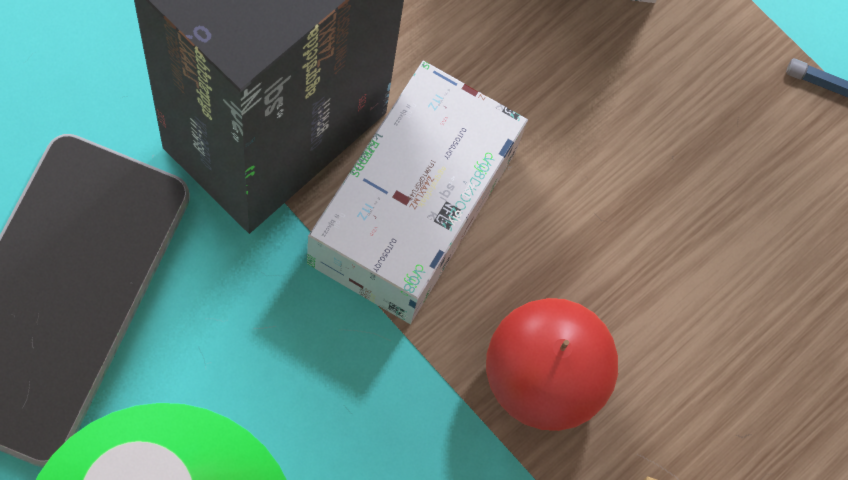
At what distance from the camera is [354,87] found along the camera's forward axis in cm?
70.7

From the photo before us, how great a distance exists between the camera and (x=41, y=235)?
73.7 cm

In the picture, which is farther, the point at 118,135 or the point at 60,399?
the point at 118,135

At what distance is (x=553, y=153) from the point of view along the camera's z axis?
78.4 cm

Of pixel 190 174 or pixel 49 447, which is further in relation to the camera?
pixel 190 174

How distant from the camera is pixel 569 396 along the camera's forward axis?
0.69 m

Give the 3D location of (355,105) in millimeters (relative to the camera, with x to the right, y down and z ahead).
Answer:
(-33, -65, 730)

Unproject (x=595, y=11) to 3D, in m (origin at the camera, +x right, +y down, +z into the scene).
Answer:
(0.093, -0.124, 0.814)

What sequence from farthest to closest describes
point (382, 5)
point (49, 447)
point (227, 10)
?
point (49, 447) → point (382, 5) → point (227, 10)

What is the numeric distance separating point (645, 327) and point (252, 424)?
0.20 meters

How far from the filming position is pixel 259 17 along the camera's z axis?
1.990 feet

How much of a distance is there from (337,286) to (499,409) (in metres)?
0.10

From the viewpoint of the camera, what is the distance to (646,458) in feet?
2.41

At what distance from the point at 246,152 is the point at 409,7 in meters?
0.18

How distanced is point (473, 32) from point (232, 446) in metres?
0.39

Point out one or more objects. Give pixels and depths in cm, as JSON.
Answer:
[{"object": "phone", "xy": [74, 283], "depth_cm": 73.0}]

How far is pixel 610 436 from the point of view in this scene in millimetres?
737

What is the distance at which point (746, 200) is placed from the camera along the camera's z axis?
0.79 meters
